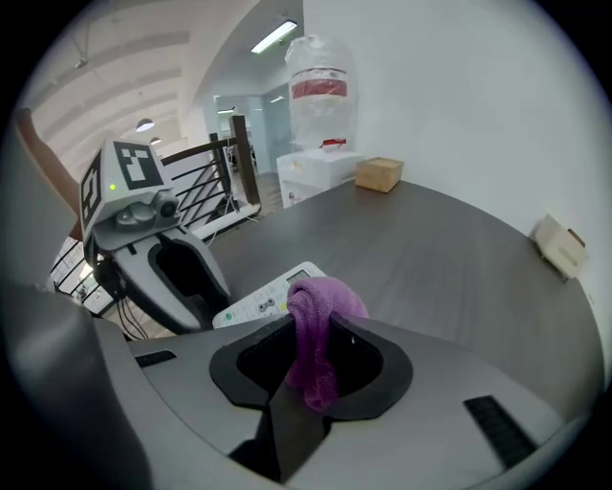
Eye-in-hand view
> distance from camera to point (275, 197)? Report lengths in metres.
~2.516 metres
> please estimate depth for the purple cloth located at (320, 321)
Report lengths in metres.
~0.099 metres
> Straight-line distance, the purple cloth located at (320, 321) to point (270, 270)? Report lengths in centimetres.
~12.2 centimetres
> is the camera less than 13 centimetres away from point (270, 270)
No
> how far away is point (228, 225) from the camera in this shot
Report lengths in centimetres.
~169.1 centimetres
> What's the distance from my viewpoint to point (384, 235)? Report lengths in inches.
~9.8 inches
